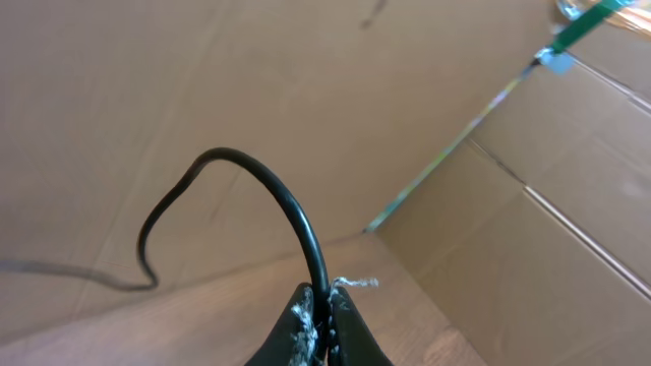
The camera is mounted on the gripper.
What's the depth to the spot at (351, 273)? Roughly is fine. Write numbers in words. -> ninety-one centimetres
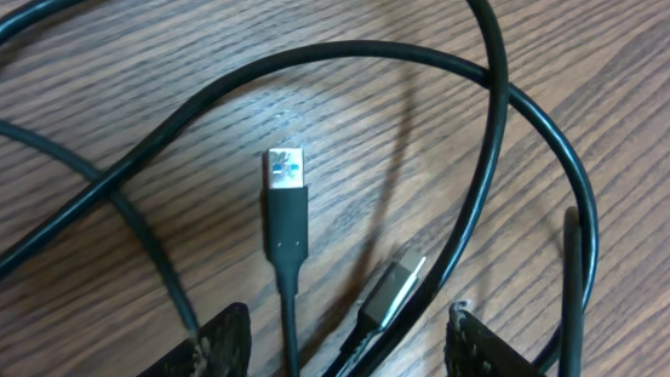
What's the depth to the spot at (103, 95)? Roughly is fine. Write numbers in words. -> thirteen centimetres
